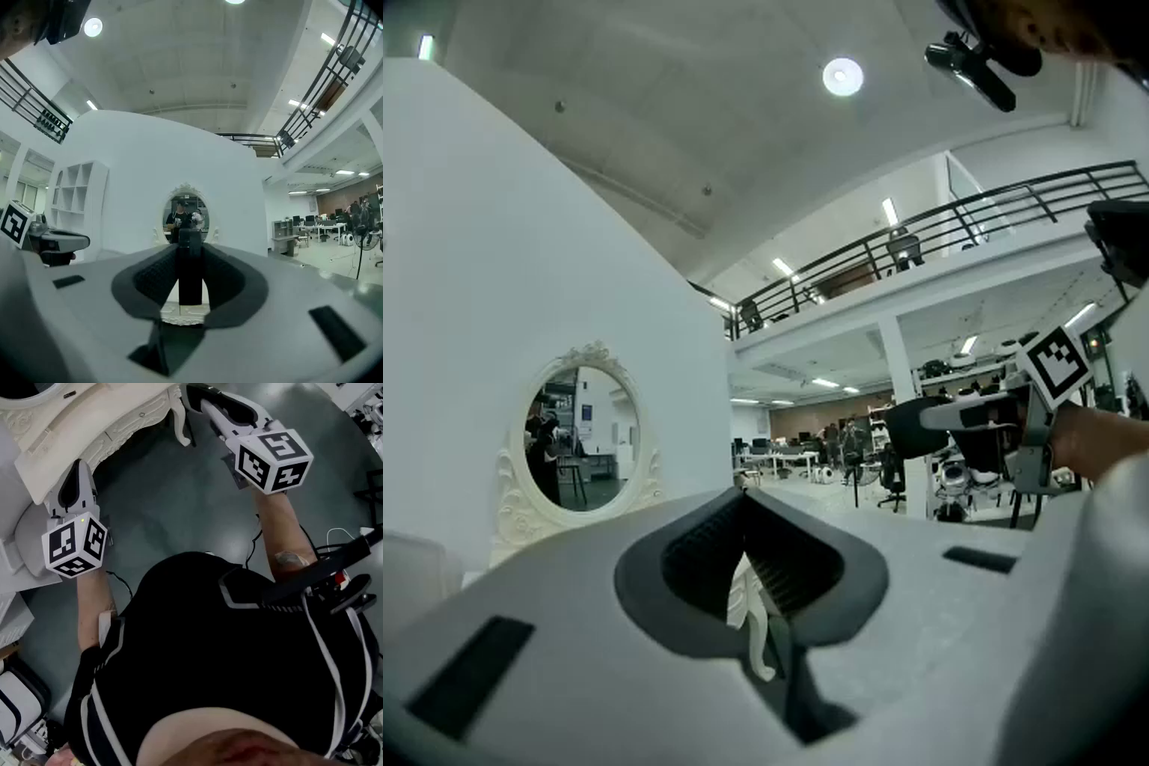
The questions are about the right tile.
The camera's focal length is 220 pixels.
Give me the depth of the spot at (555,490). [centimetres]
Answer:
57.1 centimetres
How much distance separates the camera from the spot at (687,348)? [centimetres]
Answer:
121.5 centimetres
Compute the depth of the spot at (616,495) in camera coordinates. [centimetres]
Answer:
74.8 centimetres
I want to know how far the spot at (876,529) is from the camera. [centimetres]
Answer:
6.8 centimetres
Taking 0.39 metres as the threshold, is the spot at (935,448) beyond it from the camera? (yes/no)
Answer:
no
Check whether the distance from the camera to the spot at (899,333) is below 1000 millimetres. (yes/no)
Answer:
no
